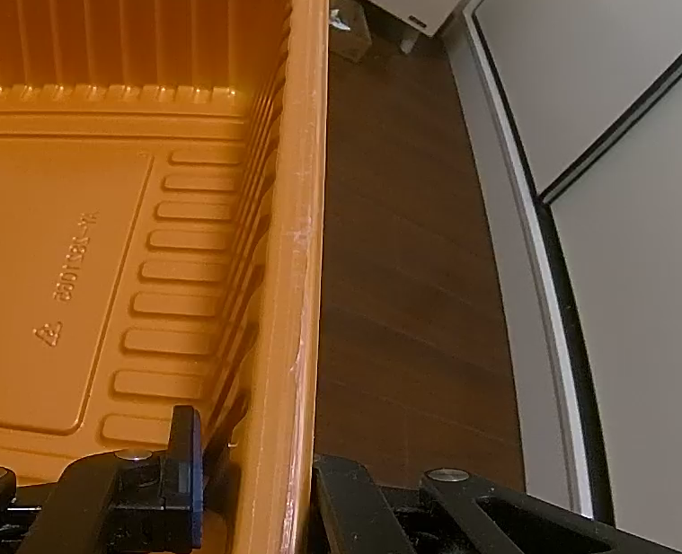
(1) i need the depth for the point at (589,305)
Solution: around 1221 millimetres
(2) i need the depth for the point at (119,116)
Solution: around 267 millimetres
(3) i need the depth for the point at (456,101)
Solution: around 1836 millimetres
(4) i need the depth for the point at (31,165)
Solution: around 243 millimetres
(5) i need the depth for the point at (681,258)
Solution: around 1058 millimetres
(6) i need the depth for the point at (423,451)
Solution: around 1068 millimetres
